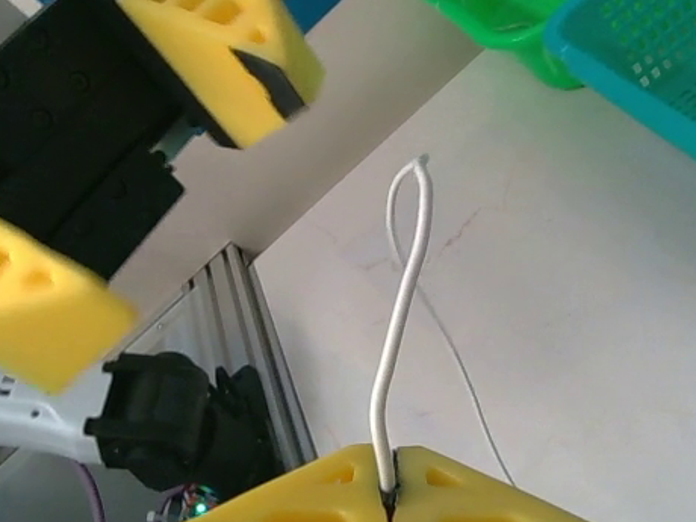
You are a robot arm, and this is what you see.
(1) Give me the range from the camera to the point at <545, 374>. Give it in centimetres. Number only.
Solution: 39.7
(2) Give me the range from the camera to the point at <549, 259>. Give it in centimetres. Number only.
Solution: 44.4
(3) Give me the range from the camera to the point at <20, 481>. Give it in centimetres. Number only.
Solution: 78.5
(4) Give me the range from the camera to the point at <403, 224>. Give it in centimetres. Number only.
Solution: 57.4
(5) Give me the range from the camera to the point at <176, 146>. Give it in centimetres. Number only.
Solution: 21.6
